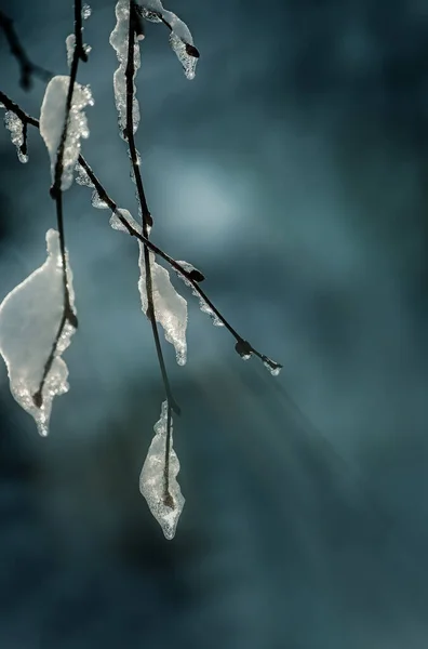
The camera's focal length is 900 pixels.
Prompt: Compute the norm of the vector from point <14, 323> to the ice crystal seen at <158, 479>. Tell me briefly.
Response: Around 6.3 cm, point to point.

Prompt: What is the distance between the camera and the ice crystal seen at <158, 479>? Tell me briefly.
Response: 23.3 cm or so.

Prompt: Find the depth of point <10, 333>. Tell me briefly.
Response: About 19.4 cm.

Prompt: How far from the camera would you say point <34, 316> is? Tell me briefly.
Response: About 19.0 cm.

